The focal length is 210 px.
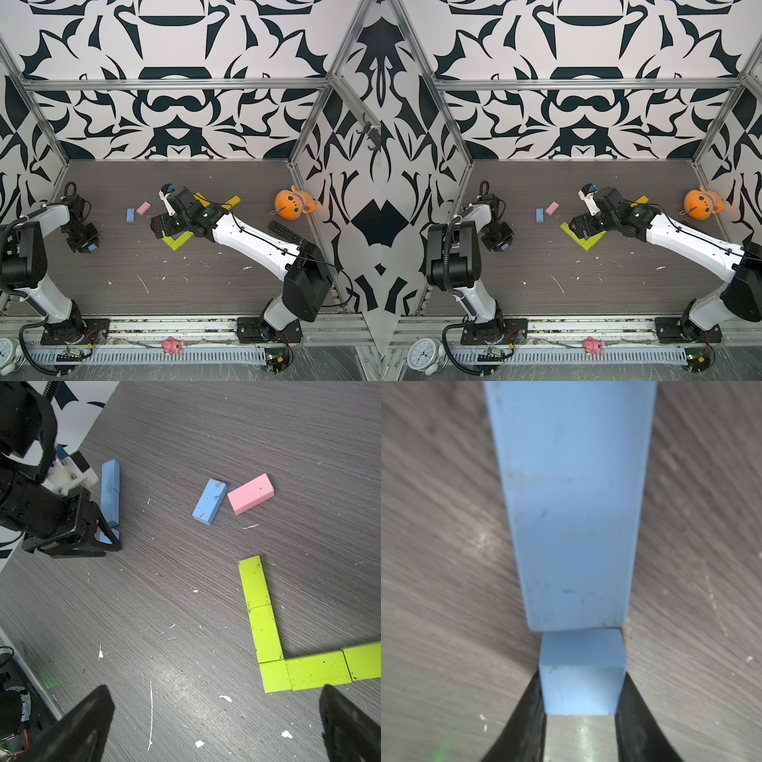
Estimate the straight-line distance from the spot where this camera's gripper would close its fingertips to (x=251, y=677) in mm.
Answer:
184

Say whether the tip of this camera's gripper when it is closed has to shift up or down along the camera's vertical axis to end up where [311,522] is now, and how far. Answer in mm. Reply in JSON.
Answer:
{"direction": "up", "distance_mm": 111}

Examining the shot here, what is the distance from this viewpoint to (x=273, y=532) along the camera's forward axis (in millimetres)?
281

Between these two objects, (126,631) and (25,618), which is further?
(25,618)

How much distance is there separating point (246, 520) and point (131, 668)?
264mm

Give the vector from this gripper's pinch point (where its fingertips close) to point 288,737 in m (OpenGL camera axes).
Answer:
(0.095, -0.121, -0.128)

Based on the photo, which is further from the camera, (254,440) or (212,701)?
(254,440)

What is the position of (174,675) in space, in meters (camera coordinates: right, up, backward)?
(-0.020, -0.133, -0.297)

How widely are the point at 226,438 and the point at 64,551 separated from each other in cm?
29.2

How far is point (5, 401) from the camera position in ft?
0.706

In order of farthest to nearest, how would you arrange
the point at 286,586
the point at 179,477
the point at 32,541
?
the point at 179,477
the point at 32,541
the point at 286,586

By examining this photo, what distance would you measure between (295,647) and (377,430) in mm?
286

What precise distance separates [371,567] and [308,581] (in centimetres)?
7.0

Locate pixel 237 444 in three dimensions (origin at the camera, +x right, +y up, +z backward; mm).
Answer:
(77, 193, -340)

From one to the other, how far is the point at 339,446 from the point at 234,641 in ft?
0.938

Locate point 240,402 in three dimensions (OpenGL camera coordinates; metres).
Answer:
(0.087, 0.269, -0.356)

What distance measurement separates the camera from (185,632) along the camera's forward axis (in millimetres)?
305

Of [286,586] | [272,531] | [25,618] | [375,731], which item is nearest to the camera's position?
[375,731]

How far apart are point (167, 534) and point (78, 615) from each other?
0.668 feet

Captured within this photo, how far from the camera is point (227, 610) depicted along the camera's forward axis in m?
0.285

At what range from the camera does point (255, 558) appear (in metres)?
0.268

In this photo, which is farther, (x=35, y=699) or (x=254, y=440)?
(x=35, y=699)

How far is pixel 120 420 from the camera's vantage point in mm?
480

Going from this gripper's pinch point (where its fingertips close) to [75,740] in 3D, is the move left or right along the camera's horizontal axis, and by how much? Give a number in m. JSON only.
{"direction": "left", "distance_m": 0.052}

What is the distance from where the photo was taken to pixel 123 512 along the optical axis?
41.0cm

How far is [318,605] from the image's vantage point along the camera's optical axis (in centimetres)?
23.7

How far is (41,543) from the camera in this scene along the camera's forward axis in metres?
0.296
